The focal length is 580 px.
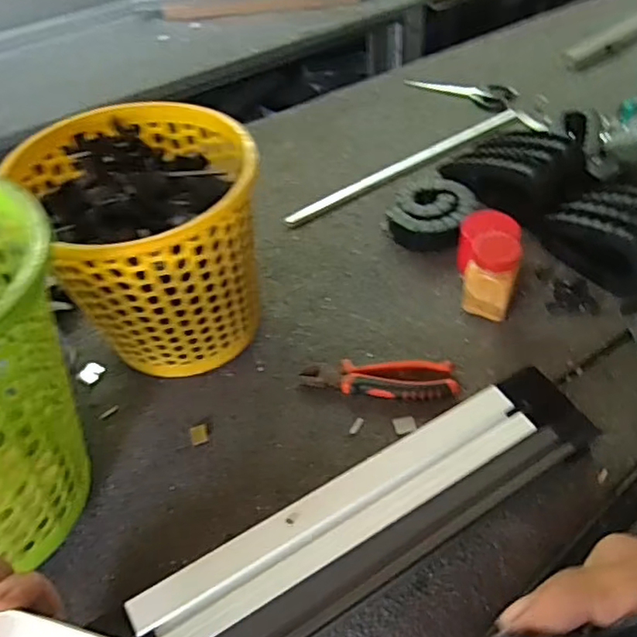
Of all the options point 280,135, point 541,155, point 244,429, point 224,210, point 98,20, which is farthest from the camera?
point 98,20

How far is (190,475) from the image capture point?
52.9 centimetres

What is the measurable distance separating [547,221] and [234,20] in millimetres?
1249

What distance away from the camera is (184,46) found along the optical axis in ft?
5.29

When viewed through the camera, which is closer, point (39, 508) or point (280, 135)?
point (39, 508)

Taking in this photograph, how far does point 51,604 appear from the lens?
0.884 ft

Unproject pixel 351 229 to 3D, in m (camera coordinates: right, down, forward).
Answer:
(0.045, -0.111, 0.759)

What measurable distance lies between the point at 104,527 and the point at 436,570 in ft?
0.92

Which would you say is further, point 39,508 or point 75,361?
point 75,361

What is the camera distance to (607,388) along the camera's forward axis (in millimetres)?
558

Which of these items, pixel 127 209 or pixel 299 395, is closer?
pixel 127 209

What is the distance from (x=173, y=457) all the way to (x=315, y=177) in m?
0.46

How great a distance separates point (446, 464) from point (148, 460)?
272 mm

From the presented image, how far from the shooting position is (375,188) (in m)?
0.81

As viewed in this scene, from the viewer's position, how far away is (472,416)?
1.649 ft

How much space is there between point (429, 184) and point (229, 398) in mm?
389

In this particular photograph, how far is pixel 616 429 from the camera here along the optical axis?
52.3cm

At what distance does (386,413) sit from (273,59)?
3.873 feet

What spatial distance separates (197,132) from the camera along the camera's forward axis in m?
0.59

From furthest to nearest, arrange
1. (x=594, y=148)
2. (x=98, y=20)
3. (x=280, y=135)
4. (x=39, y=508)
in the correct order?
(x=98, y=20), (x=280, y=135), (x=594, y=148), (x=39, y=508)

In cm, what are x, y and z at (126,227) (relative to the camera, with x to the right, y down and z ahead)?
(-15.3, -7.1, 50.5)

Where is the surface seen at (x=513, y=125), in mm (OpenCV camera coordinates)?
(307, -299, 916)

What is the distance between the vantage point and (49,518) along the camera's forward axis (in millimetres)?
450
